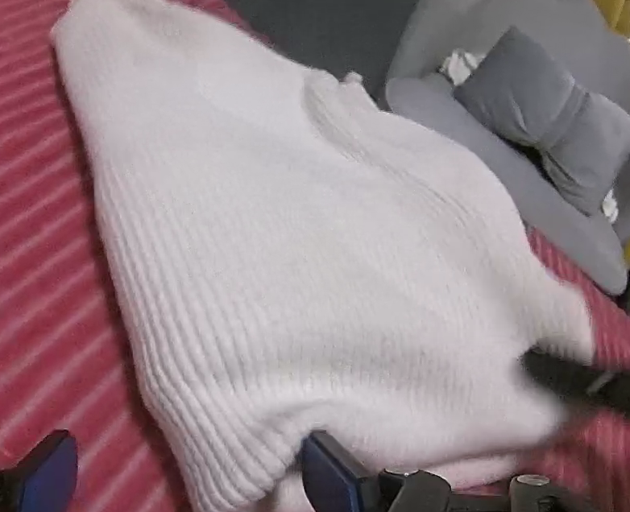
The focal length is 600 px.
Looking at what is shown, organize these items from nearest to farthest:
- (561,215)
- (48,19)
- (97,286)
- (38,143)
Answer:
(97,286) < (38,143) < (48,19) < (561,215)

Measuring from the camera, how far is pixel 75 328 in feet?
0.629

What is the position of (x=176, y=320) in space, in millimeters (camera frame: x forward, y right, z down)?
(160, -38, 18)

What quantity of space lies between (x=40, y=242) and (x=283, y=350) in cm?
11.1

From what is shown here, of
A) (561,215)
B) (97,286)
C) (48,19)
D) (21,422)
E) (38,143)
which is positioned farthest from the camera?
(561,215)

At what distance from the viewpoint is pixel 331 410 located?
0.156 meters

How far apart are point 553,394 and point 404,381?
73 millimetres

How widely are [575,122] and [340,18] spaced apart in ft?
1.643

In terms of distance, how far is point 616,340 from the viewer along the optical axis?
0.425 m

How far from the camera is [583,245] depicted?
2.528 feet

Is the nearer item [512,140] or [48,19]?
[48,19]

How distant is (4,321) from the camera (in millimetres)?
178

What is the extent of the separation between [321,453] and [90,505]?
7.3cm

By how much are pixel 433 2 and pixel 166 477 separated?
2.589 feet

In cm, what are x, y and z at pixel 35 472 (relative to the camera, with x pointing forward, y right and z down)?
(9.8, -5.1, 4.1)

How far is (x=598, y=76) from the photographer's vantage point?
94.6 cm

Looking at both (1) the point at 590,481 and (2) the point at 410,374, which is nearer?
(2) the point at 410,374

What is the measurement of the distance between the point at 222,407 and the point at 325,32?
1081 mm

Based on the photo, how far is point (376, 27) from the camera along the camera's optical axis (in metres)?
1.090

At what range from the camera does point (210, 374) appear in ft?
0.495

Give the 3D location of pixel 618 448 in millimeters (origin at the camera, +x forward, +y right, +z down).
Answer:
(308, 183, 105)

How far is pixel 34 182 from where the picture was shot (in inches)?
8.92
